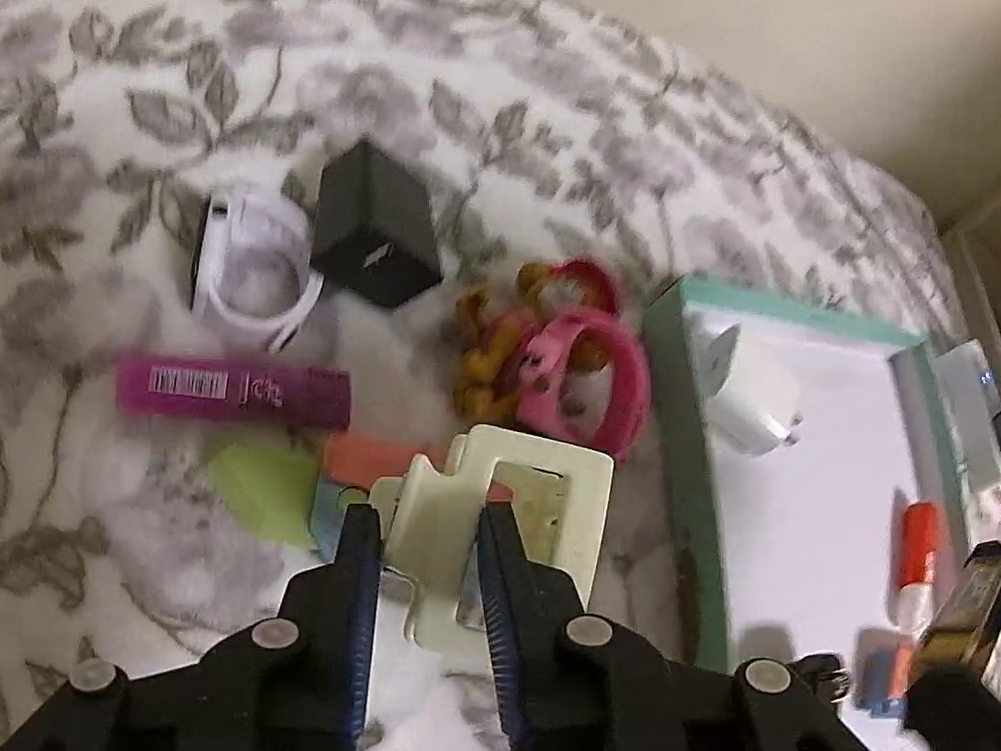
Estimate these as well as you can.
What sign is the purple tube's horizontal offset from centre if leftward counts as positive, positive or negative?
positive

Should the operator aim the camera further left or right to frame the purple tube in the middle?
left

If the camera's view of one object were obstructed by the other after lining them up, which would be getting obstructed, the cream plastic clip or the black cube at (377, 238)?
the black cube

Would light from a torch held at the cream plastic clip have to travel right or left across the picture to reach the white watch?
left

